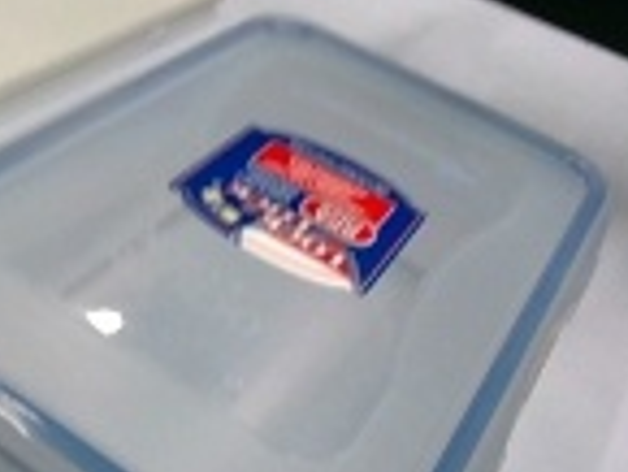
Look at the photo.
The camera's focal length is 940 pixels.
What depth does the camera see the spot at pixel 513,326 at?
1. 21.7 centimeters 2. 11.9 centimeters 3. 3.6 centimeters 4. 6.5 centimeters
1
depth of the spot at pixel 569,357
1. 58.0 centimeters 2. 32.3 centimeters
2
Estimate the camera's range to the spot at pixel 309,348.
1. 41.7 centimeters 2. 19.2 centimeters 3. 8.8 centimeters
2
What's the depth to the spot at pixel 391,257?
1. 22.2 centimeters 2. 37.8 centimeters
1
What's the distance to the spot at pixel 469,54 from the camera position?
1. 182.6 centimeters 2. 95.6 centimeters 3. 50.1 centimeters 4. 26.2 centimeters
3
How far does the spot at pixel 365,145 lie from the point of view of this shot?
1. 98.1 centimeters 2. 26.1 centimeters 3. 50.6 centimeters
2
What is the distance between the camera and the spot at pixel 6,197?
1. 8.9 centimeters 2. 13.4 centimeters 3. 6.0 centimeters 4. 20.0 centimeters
4
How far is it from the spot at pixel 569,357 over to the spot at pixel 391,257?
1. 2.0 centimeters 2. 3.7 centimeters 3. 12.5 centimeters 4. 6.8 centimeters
3
